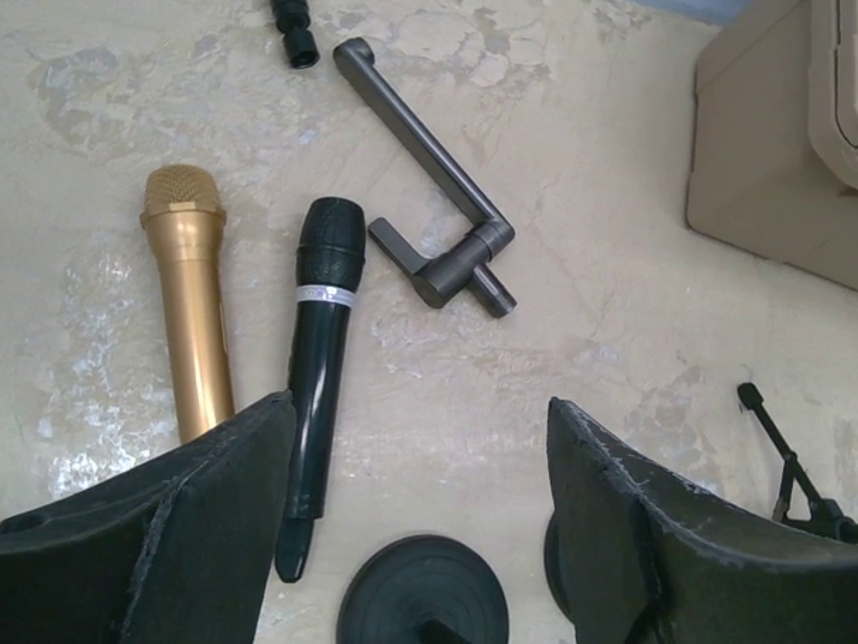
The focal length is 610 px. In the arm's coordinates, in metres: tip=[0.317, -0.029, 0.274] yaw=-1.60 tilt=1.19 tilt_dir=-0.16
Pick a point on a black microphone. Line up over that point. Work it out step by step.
Black microphone: at (330, 259)
Spot straight below the gripper: (316, 470)
Offset right in the picture ≈ -0.003 m
Offset up in the picture ≈ 0.127 m
Picture right, in the arm's axes = (cos(yaw), sin(yaw)) = (cos(-1.60), sin(-1.60)) = (-0.029, -1.000)
Picture up, in the arm's axes = (-sin(yaw), cos(yaw)) = (1.000, -0.029)
Move = offset right · picture right + offset up · picture up = -0.003 · (-0.029, -1.000) + 0.127 · (1.000, -0.029) = (0.127, -0.001) m
New position = tip + move = (0.317, -0.029) + (0.127, -0.001) = (0.444, -0.030) m
Length of the move = √(0.127² + (-0.001)²) = 0.127 m
Lined up before moving (within 0.02 m)? 0.127 ≥ 0.02, so no
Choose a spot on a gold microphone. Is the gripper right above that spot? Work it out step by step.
Gold microphone: at (184, 212)
Spot straight below the gripper: (316, 470)
Offset right in the picture ≈ -0.090 m
Offset up in the picture ≈ 0.143 m
Picture right, in the arm's axes = (cos(yaw), sin(yaw)) = (cos(-1.60), sin(-1.60)) = (-0.029, -1.000)
Picture up, in the arm's axes = (-sin(yaw), cos(yaw)) = (1.000, -0.029)
Move = offset right · picture right + offset up · picture up = -0.090 · (-0.029, -1.000) + 0.143 · (1.000, -0.029) = (0.146, 0.086) m
New position = tip + move = (0.317, -0.029) + (0.146, 0.086) = (0.463, 0.057) m
Length of the move = √(0.146² + 0.086²) = 0.169 m
Lined up (within 0.02 m)? 0.169 ≥ 0.02, so no
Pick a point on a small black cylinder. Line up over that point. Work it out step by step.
Small black cylinder: at (292, 0)
Spot straight below the gripper: (316, 470)
Offset right in the picture ≈ -0.044 m
Offset up in the picture ≈ 0.330 m
Picture right, in the arm's axes = (cos(yaw), sin(yaw)) = (cos(-1.60), sin(-1.60)) = (-0.029, -1.000)
Picture up, in the arm's axes = (-sin(yaw), cos(yaw)) = (1.000, -0.029)
Move = offset right · picture right + offset up · picture up = -0.044 · (-0.029, -1.000) + 0.330 · (1.000, -0.029) = (0.331, 0.034) m
New position = tip + move = (0.317, -0.029) + (0.331, 0.034) = (0.648, 0.005) m
Length of the move = √(0.331² + 0.034²) = 0.333 m
Lined up before moving (within 0.02 m)? 0.333 ≥ 0.02, so no
